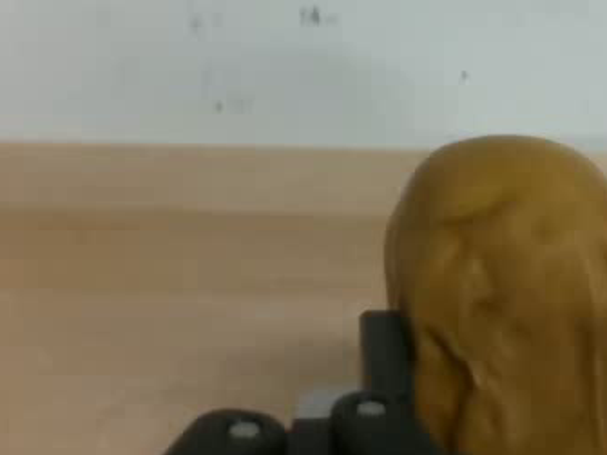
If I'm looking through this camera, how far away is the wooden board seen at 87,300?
30.8 cm
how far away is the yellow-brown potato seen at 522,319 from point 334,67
18.5 cm
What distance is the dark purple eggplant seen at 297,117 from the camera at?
I can't see the dark purple eggplant here.
